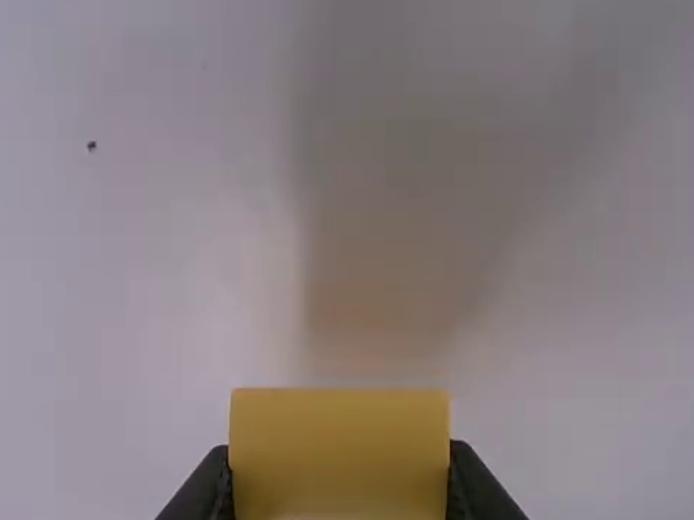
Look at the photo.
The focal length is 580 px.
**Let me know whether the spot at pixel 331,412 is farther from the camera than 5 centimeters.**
Yes.

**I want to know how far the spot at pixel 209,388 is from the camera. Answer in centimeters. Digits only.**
14.3

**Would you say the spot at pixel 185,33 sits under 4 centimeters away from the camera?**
No.

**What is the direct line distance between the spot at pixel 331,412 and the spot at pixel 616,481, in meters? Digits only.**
0.124

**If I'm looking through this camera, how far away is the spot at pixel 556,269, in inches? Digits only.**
4.2

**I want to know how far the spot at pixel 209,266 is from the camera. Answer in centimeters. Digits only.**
11.2

